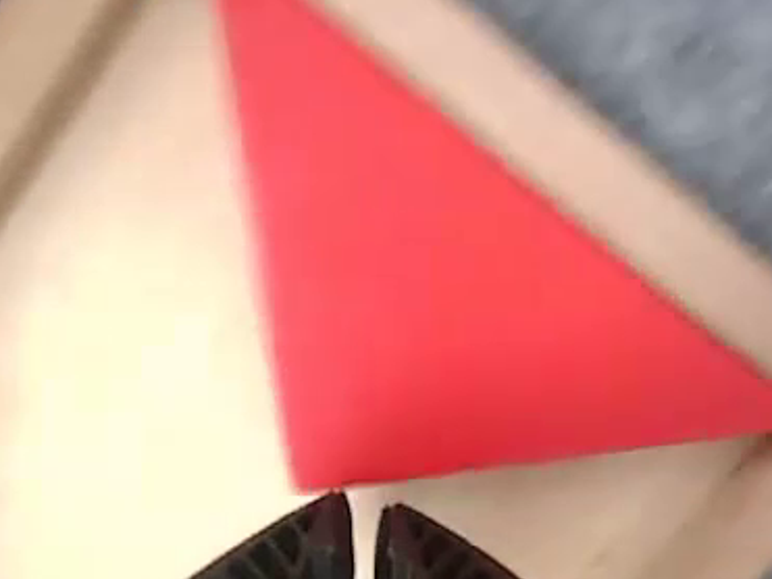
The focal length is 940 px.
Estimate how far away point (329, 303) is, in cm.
11.9
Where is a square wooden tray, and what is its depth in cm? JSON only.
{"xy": [7, 432], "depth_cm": 13.0}
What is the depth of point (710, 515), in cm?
13.3
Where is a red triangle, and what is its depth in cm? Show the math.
Location: (456, 328)
Opposite edges: (289, 447), (512, 175)
Size in pixels = √((512 − 289)² + (447 − 175)²) = 352 px
Physical size ≈ 4.5 cm
Depth = focal length × physical size / size in pixels = 940 × 4.5 / 352 = 12.0 cm
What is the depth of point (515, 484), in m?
0.14
